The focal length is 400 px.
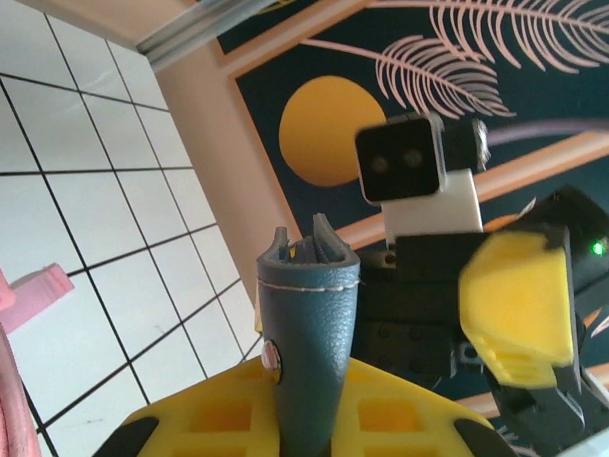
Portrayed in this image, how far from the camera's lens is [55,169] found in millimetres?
385

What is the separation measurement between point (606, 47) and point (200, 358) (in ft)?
2.26

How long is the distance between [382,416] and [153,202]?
1.637 feet

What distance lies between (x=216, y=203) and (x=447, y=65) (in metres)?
0.43

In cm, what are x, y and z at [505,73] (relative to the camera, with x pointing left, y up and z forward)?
(-29.8, 23.0, 58.6)

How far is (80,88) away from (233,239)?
0.33 meters

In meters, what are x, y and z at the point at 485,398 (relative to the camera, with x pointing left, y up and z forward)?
(-0.283, -0.266, 0.615)

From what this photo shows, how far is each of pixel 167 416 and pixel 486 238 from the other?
160mm

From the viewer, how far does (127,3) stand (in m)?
0.55

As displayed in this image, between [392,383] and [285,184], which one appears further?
[285,184]

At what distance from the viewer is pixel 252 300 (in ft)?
2.22

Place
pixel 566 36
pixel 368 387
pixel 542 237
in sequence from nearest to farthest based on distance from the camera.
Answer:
pixel 368 387, pixel 542 237, pixel 566 36

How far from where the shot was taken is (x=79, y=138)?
43.2 cm

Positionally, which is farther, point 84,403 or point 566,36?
point 566,36

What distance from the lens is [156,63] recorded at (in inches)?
26.74

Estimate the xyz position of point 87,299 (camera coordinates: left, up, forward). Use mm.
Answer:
(203, -66, 364)

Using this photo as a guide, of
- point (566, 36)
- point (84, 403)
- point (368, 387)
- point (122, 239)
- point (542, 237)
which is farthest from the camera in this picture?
point (566, 36)

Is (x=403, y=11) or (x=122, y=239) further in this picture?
(x=403, y=11)

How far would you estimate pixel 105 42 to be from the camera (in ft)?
1.79

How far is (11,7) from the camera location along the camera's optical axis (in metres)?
0.41

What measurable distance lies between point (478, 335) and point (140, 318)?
0.38 metres

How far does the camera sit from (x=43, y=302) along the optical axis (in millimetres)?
321

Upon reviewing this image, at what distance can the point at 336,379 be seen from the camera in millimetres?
61
